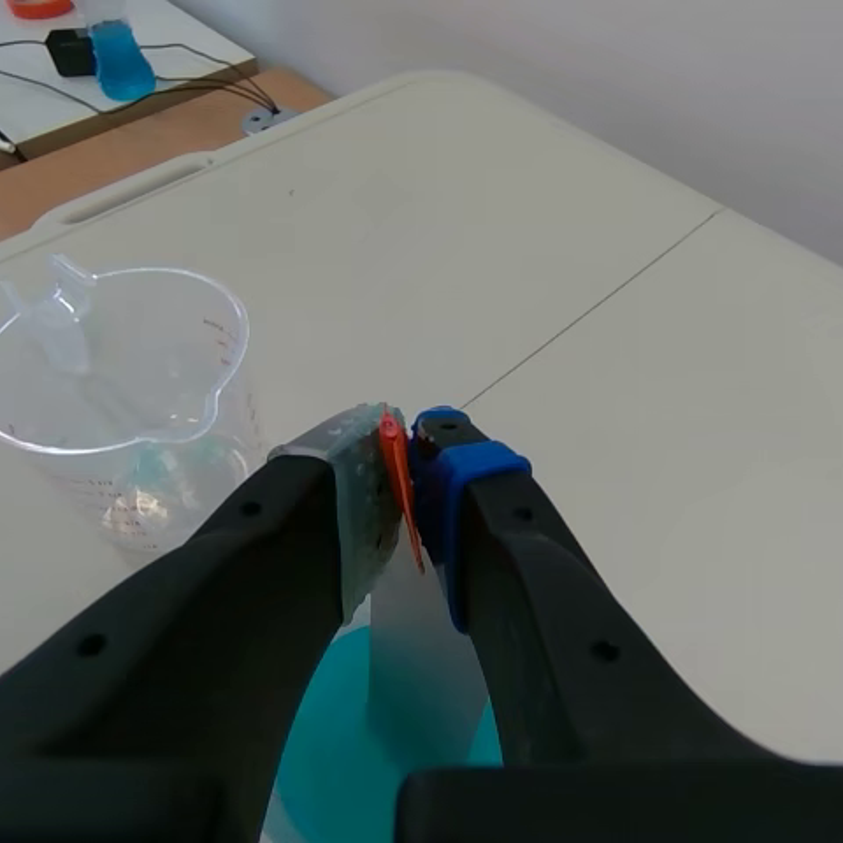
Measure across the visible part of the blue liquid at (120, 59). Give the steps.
Real size ~ 5.7 cm
Edges: (97, 69), (140, 52)
Size in the image = sqrt((140 - 97)**2 + (69 - 52)**2) = 46 px
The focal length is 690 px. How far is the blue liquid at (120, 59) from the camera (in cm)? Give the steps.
Distance = focal length * real size / size in the image = 690 * 5.7 / 46 = 85.5 cm
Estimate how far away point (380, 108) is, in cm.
50.8
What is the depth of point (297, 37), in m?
0.910
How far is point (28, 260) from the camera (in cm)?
38.7
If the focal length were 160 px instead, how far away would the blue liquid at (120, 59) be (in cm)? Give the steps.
Distance = focal length * real size / size in the image = 160 * 5.7 / 46 = 19.8 cm
